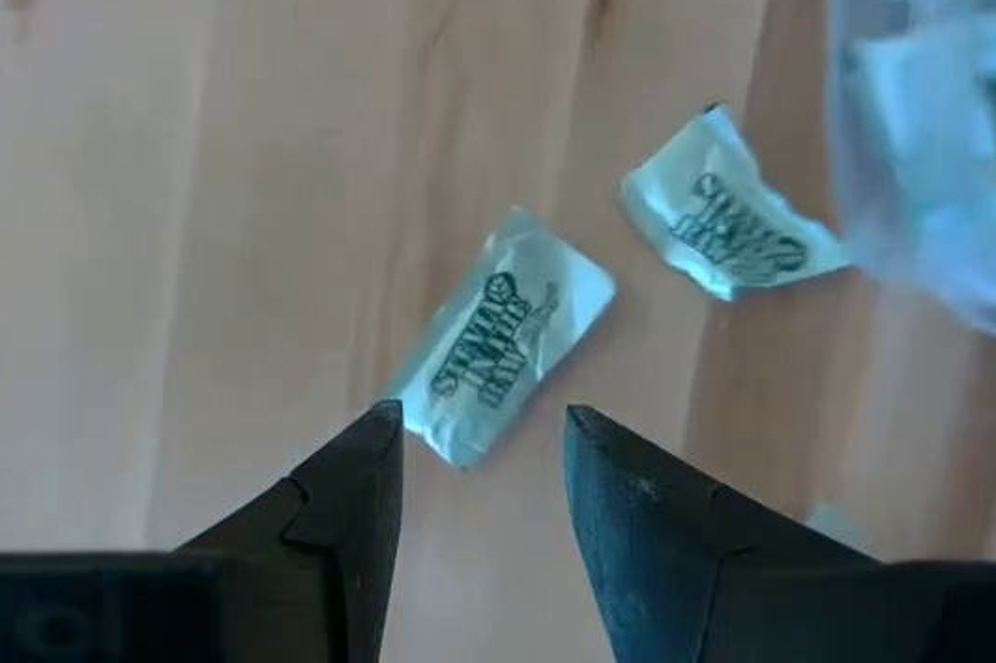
Input: Would pulling the pale green sachet at (721, 225) toward the thin packet at (513, 319) mean dragging it to the right in the image?
Output: no
Input: Which side of the thin packet at (513, 319) would I tap, right or left as seen in the image, to move it closer to the pale green sachet at (721, 225)?
Output: left
